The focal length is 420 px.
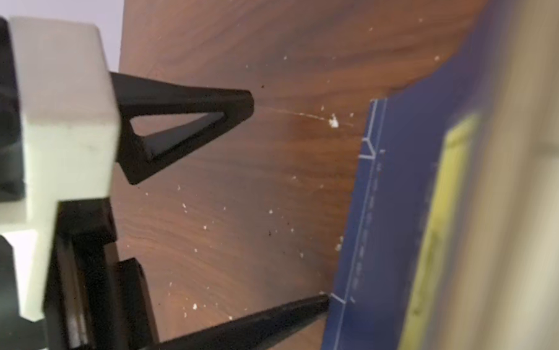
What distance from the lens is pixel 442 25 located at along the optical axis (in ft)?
0.493

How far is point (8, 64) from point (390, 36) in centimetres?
12.8

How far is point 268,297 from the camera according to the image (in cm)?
20.5

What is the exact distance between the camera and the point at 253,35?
248 mm

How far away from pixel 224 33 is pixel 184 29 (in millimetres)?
81

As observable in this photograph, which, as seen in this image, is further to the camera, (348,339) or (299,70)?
(299,70)

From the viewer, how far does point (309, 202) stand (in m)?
0.190

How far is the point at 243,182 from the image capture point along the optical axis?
0.237 meters

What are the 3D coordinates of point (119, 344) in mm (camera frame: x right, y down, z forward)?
(-62, 61, 146)

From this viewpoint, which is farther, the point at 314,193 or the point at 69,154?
the point at 314,193

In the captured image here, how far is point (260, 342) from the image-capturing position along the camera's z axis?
0.490 ft

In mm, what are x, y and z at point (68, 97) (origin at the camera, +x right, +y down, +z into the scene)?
(-48, -17, 90)

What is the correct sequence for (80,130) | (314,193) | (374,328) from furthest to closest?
(314,193) → (374,328) → (80,130)

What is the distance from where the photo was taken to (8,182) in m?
0.089

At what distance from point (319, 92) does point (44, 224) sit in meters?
0.129

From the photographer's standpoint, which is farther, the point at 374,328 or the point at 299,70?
the point at 299,70

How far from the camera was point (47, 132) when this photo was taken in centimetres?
8.5

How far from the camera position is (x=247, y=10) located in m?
0.256

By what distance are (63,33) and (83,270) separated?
0.093m

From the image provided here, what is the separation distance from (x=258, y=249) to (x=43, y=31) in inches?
5.78

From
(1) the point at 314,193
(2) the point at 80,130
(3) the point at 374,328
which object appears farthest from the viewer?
(1) the point at 314,193

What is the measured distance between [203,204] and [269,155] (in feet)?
0.259

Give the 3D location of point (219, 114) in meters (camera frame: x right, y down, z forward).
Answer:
(-0.032, -0.028, 0.213)
